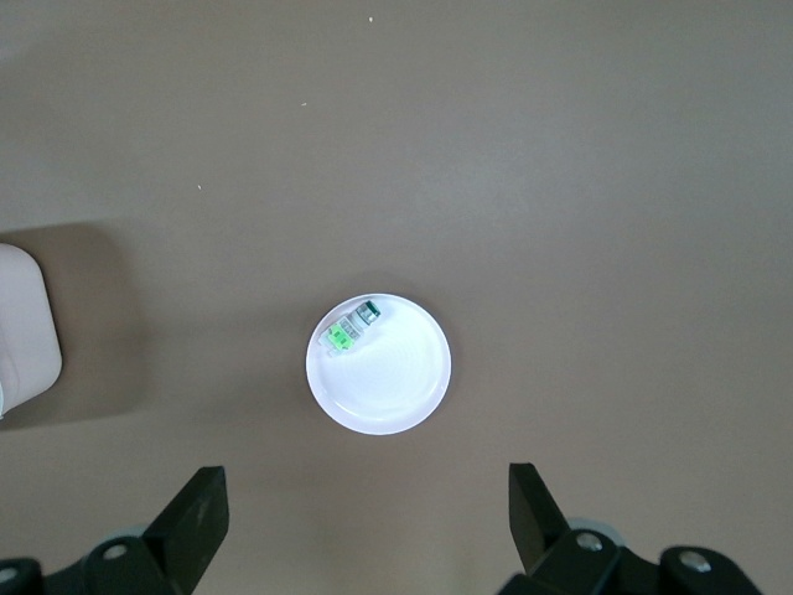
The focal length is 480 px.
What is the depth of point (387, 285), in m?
0.616
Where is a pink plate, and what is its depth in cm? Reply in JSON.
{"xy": [393, 386], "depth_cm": 63.0}
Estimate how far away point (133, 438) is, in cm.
64.6
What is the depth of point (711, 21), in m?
0.571
